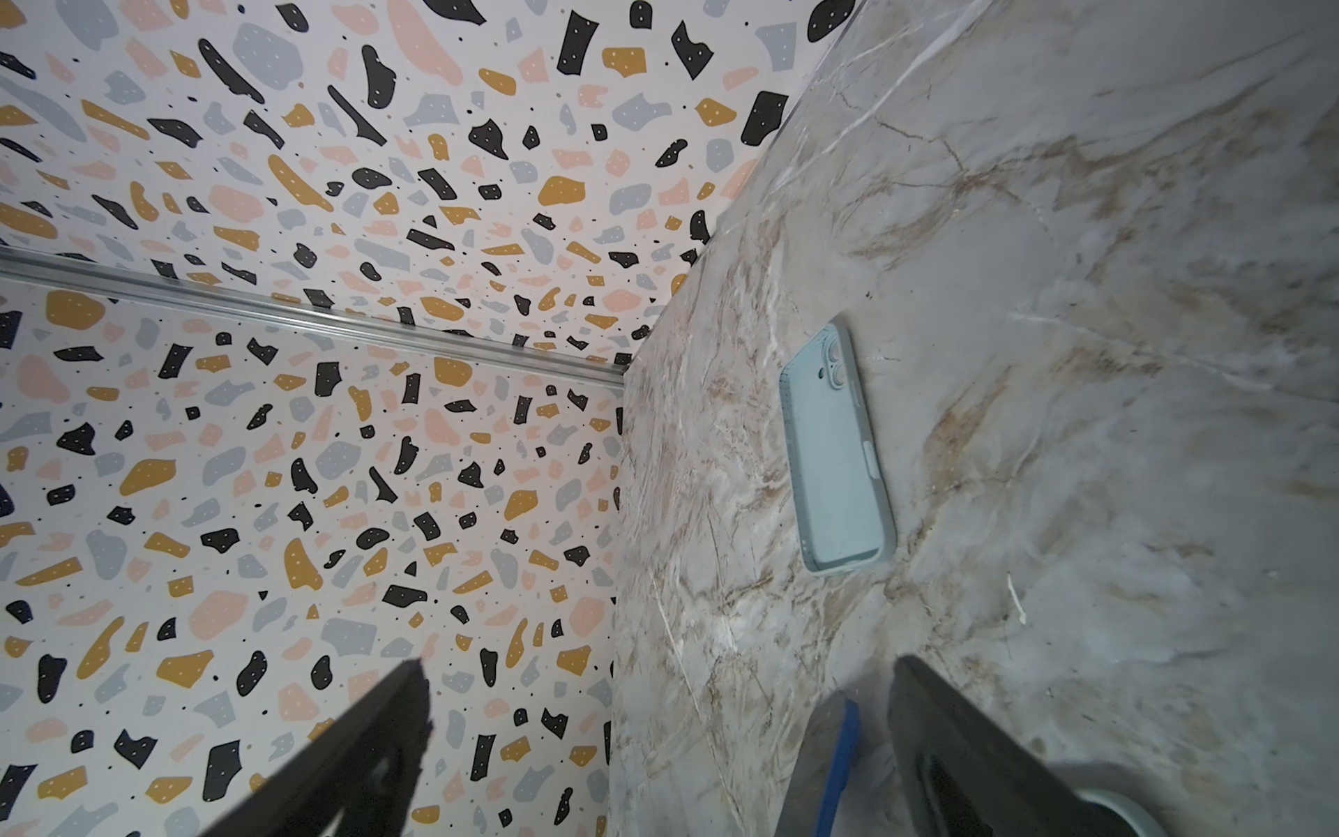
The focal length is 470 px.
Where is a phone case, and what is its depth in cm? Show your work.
Location: (848, 533)
Edge pixels: (802, 348), (854, 567)
Span in pixels = √((854 - 802)² + (567 - 348)²) = 225 px
Real span ≈ 15.0 cm
Depth = focal length × real span / span in pixels = 470 × 15.0 / 225 = 31.3 cm
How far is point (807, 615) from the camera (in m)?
0.32
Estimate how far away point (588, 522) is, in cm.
83.6
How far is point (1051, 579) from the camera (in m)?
0.18
